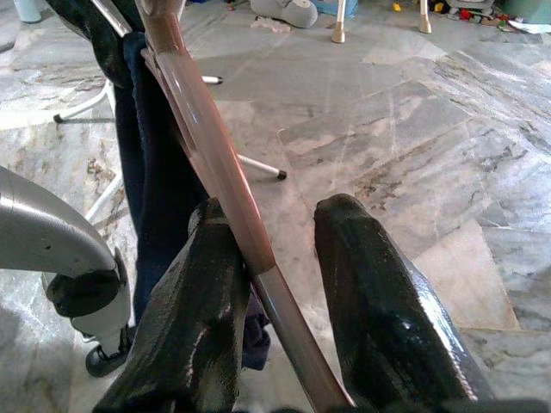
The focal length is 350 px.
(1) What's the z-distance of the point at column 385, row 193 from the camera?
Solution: The depth is 44.6 inches.
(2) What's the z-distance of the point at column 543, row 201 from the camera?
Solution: The depth is 45.3 inches.
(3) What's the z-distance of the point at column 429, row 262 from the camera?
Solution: The depth is 39.0 inches.
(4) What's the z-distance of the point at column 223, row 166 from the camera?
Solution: The depth is 2.8 inches.
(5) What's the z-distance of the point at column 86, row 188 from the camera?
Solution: The depth is 43.0 inches.
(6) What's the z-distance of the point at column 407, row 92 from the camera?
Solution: The depth is 57.8 inches.
